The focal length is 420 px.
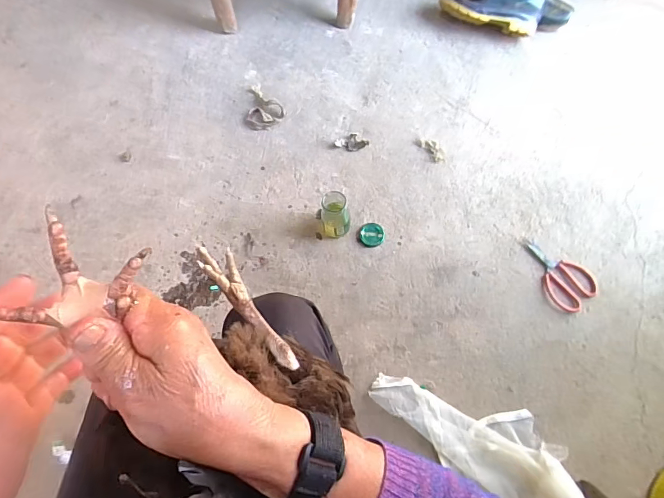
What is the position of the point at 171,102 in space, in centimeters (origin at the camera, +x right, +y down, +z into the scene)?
(-40.5, -37.1, 106.0)

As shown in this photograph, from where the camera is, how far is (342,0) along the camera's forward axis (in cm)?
102.9

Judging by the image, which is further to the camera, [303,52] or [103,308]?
[303,52]

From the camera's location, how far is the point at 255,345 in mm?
334

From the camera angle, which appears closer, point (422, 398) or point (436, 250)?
point (422, 398)

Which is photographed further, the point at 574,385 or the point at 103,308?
the point at 574,385

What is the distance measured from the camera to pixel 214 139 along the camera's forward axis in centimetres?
102.2

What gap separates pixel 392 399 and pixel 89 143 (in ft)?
3.018

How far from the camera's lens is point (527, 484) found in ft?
2.462

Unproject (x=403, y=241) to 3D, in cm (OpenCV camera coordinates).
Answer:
(15.9, -1.6, 93.1)

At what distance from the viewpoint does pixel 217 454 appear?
213mm

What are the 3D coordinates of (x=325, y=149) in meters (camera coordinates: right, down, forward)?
(-0.015, -0.239, 1.005)

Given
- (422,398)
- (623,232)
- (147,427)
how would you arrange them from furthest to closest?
(623,232) → (422,398) → (147,427)

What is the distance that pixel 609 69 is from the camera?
1.101m

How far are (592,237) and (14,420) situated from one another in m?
1.033

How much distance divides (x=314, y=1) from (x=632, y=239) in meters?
0.976

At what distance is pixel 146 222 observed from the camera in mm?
950

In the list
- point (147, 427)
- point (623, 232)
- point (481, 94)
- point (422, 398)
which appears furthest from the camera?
point (481, 94)

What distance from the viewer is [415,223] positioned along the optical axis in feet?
3.102

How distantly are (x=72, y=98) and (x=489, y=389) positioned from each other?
1191 millimetres

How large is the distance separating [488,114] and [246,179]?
23.81 inches

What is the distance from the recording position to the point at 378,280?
908 mm

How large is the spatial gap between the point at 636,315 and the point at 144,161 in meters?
1.141
